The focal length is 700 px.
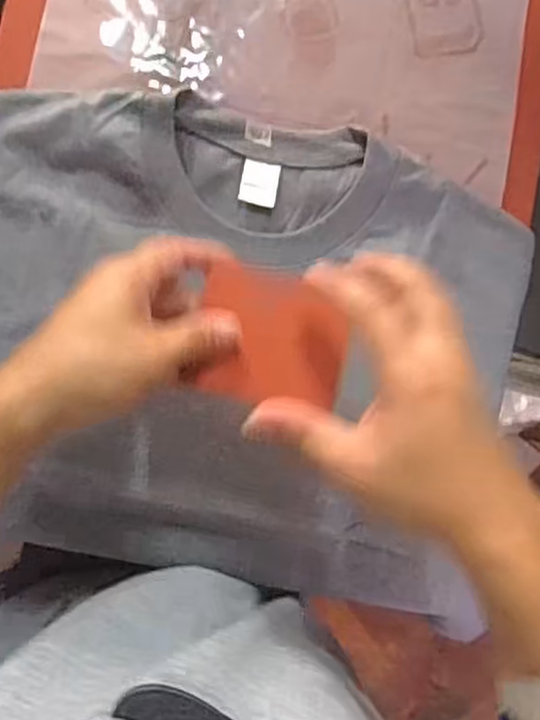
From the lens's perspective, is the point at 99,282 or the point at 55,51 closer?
the point at 99,282

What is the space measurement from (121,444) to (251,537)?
112 mm

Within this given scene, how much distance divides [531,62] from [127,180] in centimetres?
31.7

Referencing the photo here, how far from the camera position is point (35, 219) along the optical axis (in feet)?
1.50

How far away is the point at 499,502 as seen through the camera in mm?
324

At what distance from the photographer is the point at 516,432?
3.523 feet

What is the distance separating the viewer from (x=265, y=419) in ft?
1.17

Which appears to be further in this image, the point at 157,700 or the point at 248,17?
the point at 248,17

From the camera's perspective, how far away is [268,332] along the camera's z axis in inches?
15.45

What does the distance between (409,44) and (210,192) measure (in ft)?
0.63

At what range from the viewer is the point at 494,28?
0.53 meters

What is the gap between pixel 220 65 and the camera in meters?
0.49

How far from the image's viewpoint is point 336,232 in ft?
1.62

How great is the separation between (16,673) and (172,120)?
1.136 feet

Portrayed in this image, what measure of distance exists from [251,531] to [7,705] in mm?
216

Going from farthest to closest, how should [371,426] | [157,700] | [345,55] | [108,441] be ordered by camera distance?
[345,55], [108,441], [371,426], [157,700]

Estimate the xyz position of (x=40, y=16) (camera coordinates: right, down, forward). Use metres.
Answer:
(-0.159, -0.239, 0.470)

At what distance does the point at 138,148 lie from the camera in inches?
18.20

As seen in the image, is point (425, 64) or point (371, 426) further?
point (425, 64)

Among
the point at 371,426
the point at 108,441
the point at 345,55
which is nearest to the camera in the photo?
the point at 371,426

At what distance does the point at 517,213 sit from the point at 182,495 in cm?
31.8

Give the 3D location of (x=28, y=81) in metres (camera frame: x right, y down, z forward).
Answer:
(-0.166, -0.191, 0.464)

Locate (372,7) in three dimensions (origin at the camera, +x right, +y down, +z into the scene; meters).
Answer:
(0.075, -0.261, 0.516)
